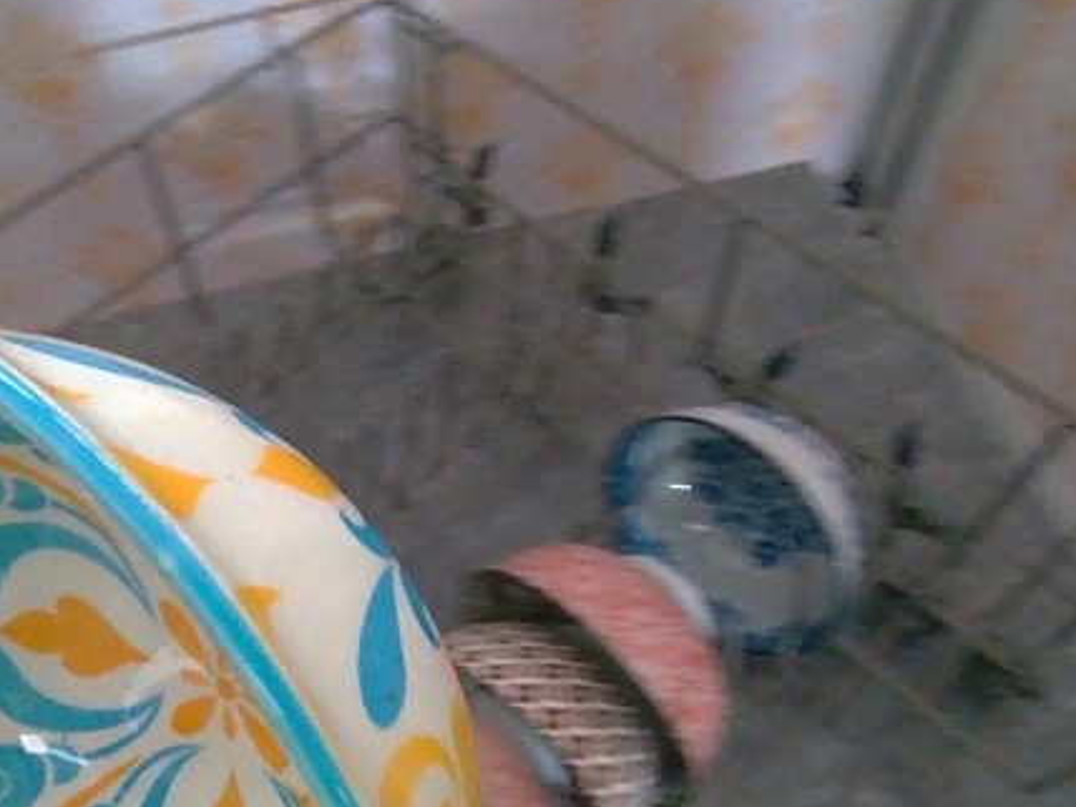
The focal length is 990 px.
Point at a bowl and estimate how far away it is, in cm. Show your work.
Pixel: (732, 494)
Edge pixels: (642, 423), (850, 606)
Apparent size = √((850 - 642)² + (606 - 423)²) = 277 px
Actual size ≈ 11.3 cm
Depth = focal length · actual size / apparent size = 990 · 11.3 / 277 = 40.4 cm
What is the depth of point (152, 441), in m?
0.075
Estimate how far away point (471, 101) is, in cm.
55.5
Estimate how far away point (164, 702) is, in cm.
14.8
